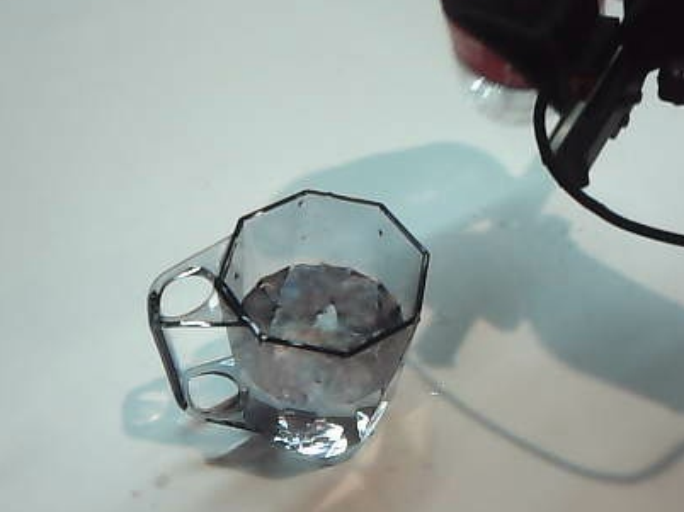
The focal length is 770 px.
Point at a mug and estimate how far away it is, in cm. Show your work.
Pixel: (290, 346)
Endpoints: (172, 267), (404, 353)
Size in the image = sqrt((404 - 172)^2 + (353 - 267)^2) = 247 px
True size: about 9.7 cm
Distance = focal length * true size / size in the image = 770 * 9.7 / 247 = 30.2 cm
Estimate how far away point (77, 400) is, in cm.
36.7
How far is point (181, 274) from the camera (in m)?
0.31
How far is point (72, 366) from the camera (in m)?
0.38
